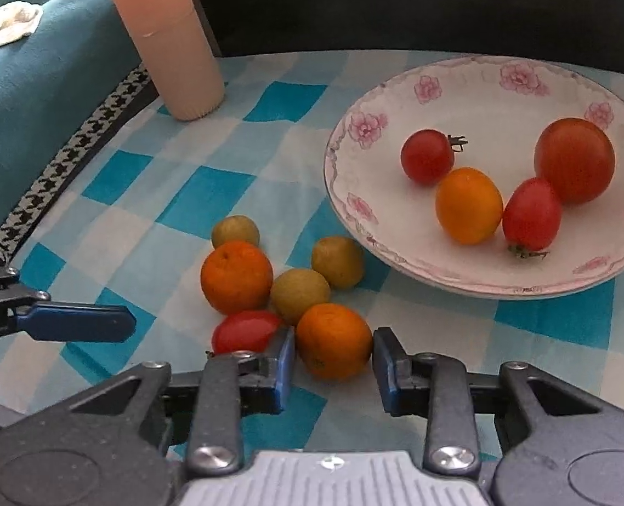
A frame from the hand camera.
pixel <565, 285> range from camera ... 13 centimeters
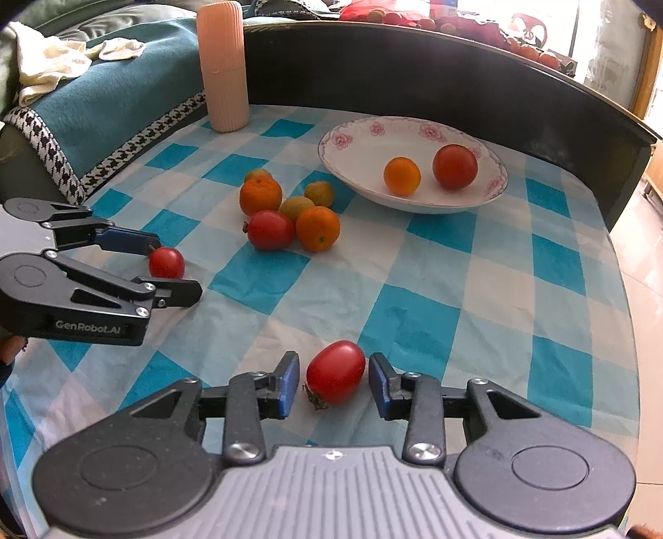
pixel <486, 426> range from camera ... 6 centimeters
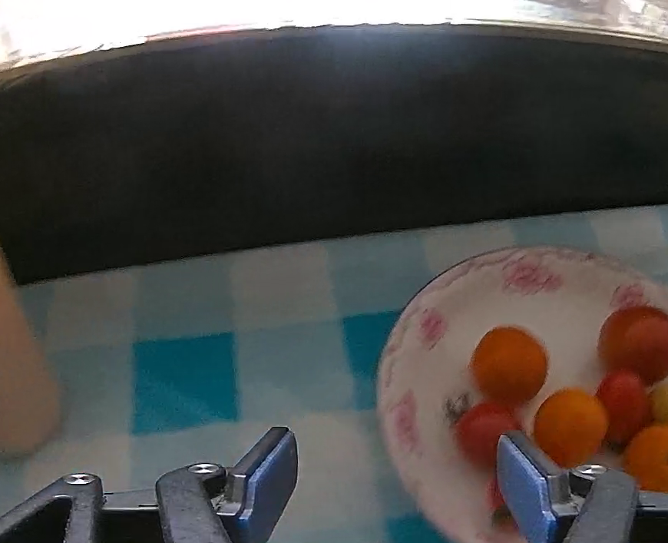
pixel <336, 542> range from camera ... 22 centimeters
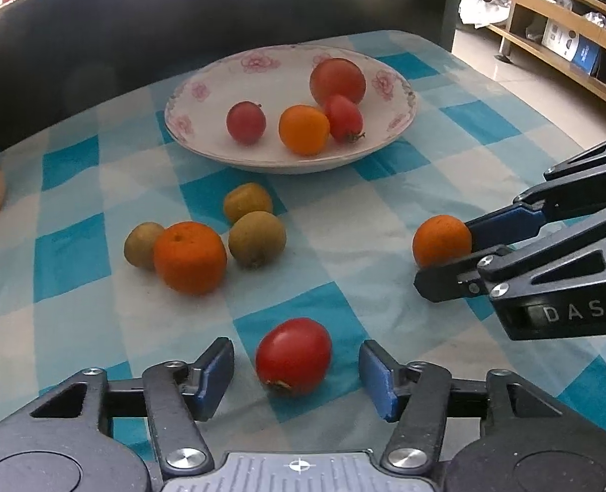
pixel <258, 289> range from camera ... 19 centimeters
